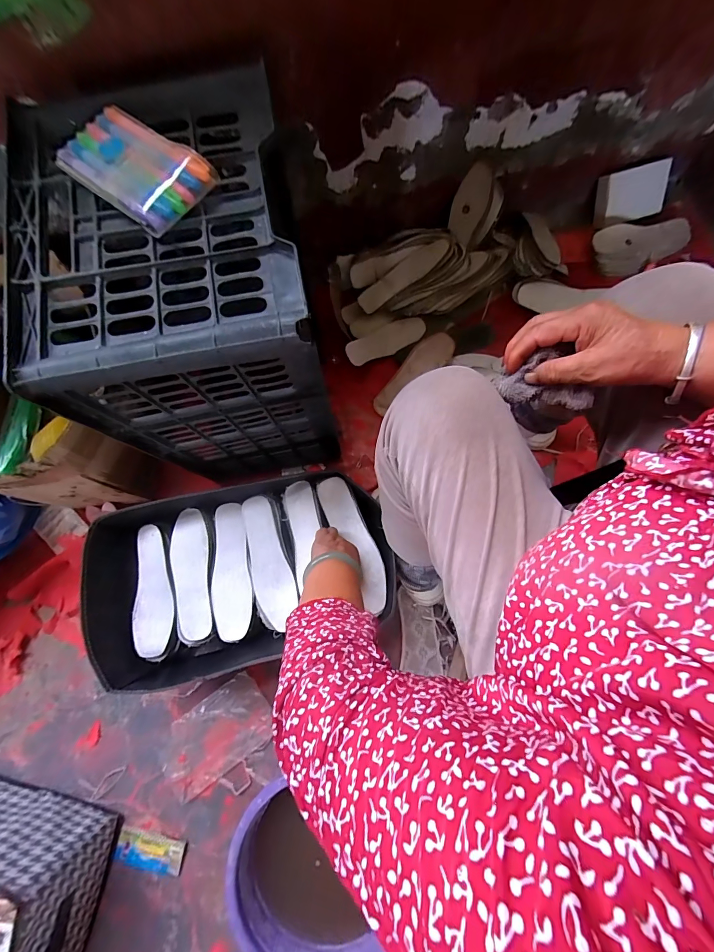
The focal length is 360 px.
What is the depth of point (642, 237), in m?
0.820
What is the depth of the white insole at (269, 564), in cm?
61.8
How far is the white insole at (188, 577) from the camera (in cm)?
62.2
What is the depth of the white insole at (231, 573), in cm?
62.7
